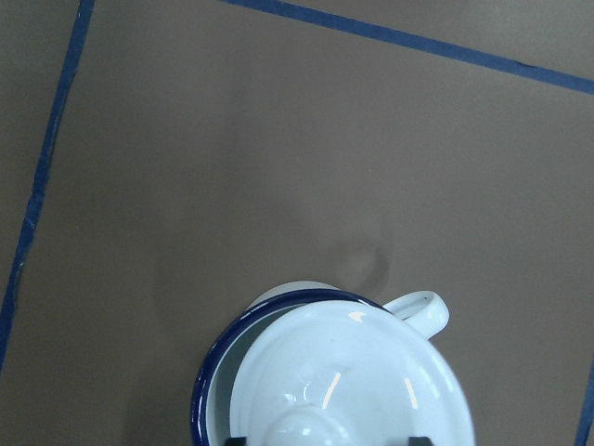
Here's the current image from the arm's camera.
[request] What's the distance to the point at (335,278) from the camera position?
[reply] 29.0 centimeters
[request] How far does the point at (539,120) lie from the point of view of this shot?
[reply] 29.7 centimeters
[request] In this picture, how far from the camera is the point at (445,235)?
[reply] 29.4 centimeters
[request] Compute the norm of the vector from the point at (369,138) to the point at (539,120).
[reply] 11.9 centimeters
[request] Find the depth of the point at (369,138).
[reply] 29.3 centimeters
[request] More than 60 centimeters between the camera and the point at (319,184)? True or false?
[reply] False
[request] How far from the point at (90,114) is the point at (445,235)?
[reply] 25.2 centimeters
